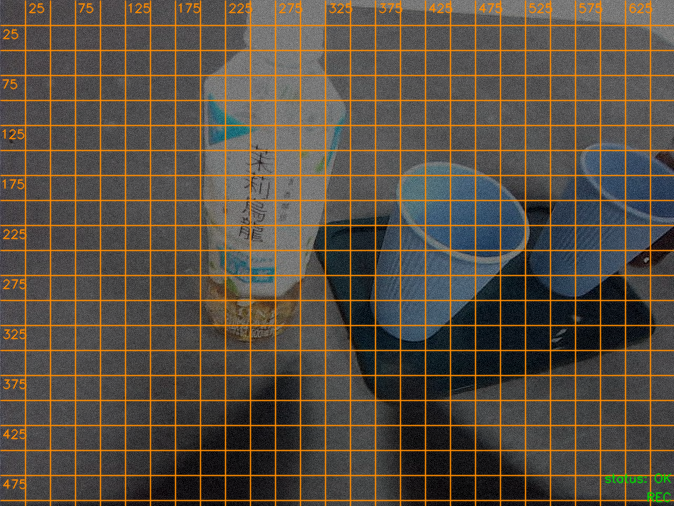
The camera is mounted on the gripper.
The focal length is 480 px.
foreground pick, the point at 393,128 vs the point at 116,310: The point at 116,310.
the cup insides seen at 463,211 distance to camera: 33.1cm.
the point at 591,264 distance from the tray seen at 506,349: 9.6cm.
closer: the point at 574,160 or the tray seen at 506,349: The tray seen at 506,349.
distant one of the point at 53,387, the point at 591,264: The point at 591,264.
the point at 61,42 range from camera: 49.4cm.
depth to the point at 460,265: 26.5cm.
